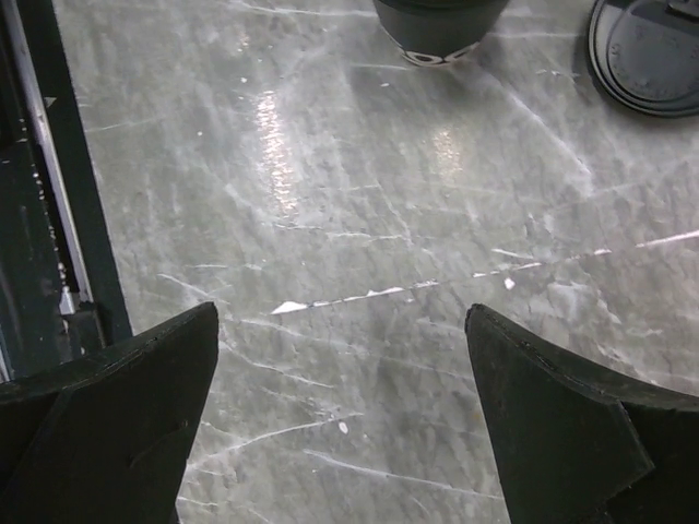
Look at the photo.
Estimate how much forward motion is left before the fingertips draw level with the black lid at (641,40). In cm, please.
I'd say 16.3 cm.
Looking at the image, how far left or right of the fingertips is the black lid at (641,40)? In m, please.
Roughly 0.161 m right for the black lid at (641,40).
